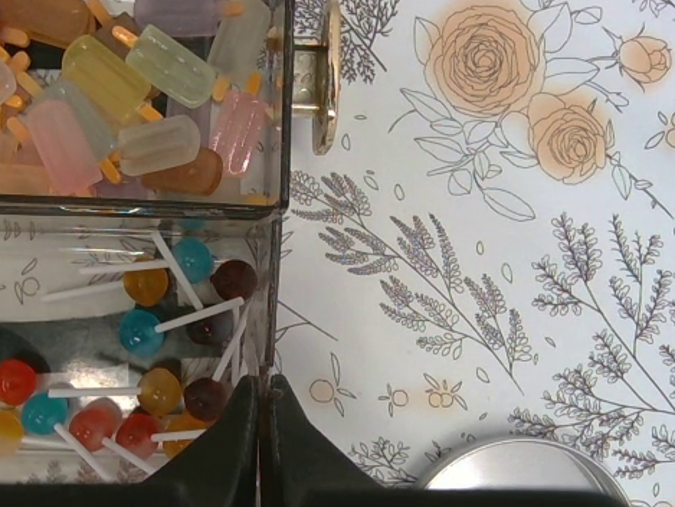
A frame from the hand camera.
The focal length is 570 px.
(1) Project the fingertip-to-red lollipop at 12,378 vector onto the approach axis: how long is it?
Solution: Around 0.8 inches forward.
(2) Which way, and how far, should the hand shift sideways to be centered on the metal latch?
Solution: 0.6 inches right, roughly.
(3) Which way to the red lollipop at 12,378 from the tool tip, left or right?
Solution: Going by the photo, left.
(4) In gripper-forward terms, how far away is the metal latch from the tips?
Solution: That'd be 3.0 inches.
